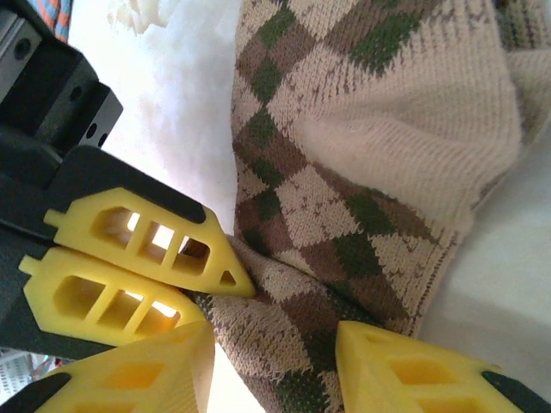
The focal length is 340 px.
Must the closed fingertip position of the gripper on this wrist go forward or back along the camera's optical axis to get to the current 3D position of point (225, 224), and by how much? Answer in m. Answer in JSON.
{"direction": "forward", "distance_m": 0.062}

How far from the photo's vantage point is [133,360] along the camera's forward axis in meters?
0.07

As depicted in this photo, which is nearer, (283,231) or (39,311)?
(39,311)

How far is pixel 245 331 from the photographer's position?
0.10 meters

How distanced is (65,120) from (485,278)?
5.27 inches

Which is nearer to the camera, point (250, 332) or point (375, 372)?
point (375, 372)

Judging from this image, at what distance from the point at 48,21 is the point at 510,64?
325 mm

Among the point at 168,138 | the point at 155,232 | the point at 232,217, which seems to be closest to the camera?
the point at 155,232

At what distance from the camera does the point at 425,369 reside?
0.07m

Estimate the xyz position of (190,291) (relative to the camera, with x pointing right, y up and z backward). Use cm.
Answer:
(-2.7, -2.6, -10.7)

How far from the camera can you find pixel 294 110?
0.10m

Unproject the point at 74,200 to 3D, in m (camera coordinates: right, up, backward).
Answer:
(-0.051, 0.003, -0.084)

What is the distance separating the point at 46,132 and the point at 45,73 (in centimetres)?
1.7

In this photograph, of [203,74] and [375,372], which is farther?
[203,74]

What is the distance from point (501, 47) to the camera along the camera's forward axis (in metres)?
0.07

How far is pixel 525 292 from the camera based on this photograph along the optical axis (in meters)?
0.08

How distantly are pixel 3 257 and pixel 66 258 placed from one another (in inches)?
0.52

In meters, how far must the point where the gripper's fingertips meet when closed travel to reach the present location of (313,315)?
0.01

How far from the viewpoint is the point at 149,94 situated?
0.622 ft

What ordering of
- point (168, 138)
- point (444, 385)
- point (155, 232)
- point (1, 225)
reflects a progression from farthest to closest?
1. point (168, 138)
2. point (155, 232)
3. point (1, 225)
4. point (444, 385)

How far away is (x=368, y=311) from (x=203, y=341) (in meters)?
0.04

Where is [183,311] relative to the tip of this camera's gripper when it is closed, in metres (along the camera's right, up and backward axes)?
(-0.029, 0.004, -0.011)

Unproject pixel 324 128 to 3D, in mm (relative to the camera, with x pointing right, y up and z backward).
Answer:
(14, 24, -99)

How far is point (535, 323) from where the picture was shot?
2.97 inches

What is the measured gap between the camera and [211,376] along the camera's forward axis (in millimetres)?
90

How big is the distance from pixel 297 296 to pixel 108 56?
213 millimetres

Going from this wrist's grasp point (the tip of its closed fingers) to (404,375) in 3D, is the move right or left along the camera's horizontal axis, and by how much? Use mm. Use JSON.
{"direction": "right", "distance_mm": 26}
